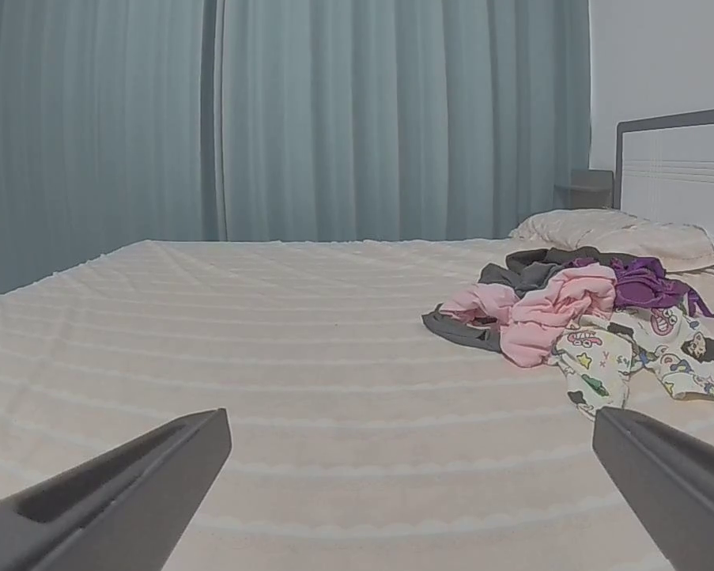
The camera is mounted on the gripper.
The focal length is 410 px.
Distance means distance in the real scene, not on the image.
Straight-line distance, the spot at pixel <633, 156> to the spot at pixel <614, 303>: 1.08 m.
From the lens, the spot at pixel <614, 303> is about 0.58 m away.
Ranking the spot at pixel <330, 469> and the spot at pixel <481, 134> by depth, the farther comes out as the spot at pixel <481, 134>.
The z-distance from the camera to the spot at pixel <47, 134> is 1.79 m.
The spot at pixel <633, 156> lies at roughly 1.28 m from the camera.
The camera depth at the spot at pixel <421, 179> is 1.74 m.
